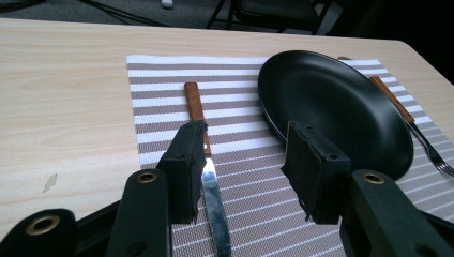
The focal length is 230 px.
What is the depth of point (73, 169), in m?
0.195
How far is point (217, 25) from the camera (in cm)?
151.1
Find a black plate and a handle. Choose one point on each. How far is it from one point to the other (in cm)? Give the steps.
Black plate: at (316, 92), depth ≈ 32.6 cm
Handle: at (191, 87), depth ≈ 27.1 cm
Offset across the image ≈ 16.7 cm
Depth offset = 32.6 − 27.1 = 5.5 cm
Straight-line distance = √(offset across the image² + depth offset²) = √(16.7² + 5.5²) = 17.6 cm
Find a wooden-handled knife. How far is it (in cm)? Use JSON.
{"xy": [212, 192], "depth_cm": 21.2}
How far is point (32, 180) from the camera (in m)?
0.182
